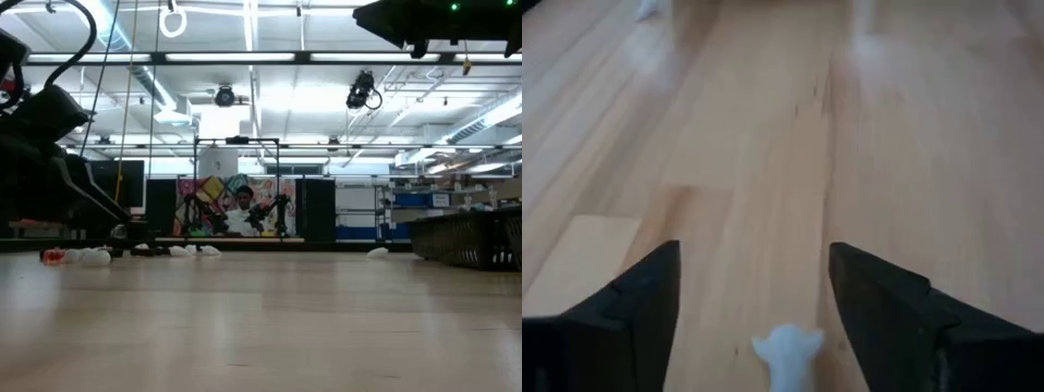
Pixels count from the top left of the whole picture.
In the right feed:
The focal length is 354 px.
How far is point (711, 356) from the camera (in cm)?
13.6
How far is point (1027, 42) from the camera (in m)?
0.246
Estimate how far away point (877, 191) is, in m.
0.179
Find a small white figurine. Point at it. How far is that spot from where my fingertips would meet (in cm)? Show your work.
Where the fingertips would meet: at (769, 260), depth ~ 11.0 cm
Small white figurine: at (790, 354), depth ~ 12.9 cm
Forward = object depth - fingertip depth = 12.9 - 11.0 = 1.9 cm
Right of the fingertips ~ 0.9 cm
Down from the fingertips ~ 3.8 cm
Straight-line distance = sqrt(forward**2 + right**2 + down**2) = sqrt(1.9**2 + 0.9**2 + 3.8**2) = 4.3 cm
